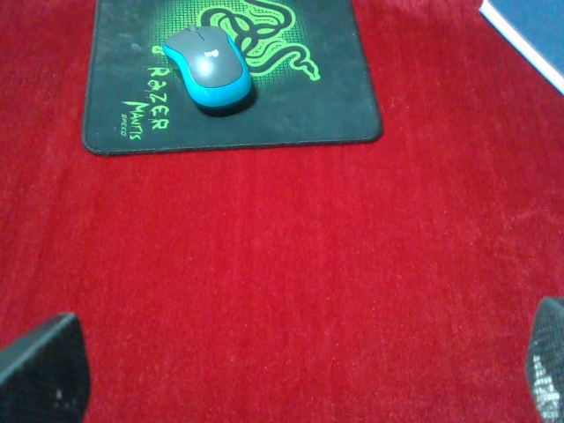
Q: Distance from camera: which is greater, the point at 427,389 or the point at 407,93?
A: the point at 407,93
Q: What's the camera depth reading for the point at 545,183? A rough figure will do.
A: about 0.43 m
Q: Estimate how far from the lens the point at 419,191 is. A rough figure will do.
A: about 0.42 m
Q: From the camera, how far is the point at 400,398? A rough figure will do.
A: about 0.34 m
Q: Hey, which is nearer the camera, the point at 418,248 or the point at 424,41?
A: the point at 418,248
Q: Report the point-to-point distance between the point at 419,191 and the point at 427,389. A rough figure will do.
A: about 0.15 m
